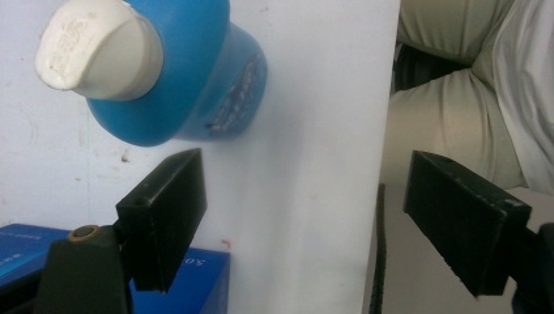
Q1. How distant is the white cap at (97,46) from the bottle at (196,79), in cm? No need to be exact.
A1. 4 cm

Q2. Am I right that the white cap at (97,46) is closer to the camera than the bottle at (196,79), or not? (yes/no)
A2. yes

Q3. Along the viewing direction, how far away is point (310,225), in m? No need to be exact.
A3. 0.29 m

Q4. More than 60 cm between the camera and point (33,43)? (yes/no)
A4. no

